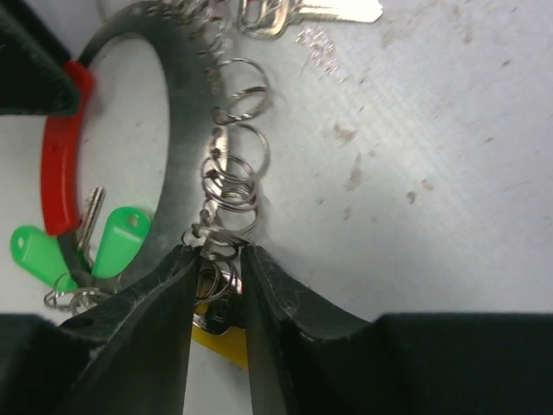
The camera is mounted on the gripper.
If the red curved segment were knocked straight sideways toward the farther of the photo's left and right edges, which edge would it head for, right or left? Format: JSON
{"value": "right"}
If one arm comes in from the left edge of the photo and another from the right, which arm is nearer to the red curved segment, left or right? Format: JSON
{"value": "left"}
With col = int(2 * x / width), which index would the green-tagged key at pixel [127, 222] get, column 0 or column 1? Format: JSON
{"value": "column 0"}
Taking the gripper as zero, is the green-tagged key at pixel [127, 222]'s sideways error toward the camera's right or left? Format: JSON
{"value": "left"}
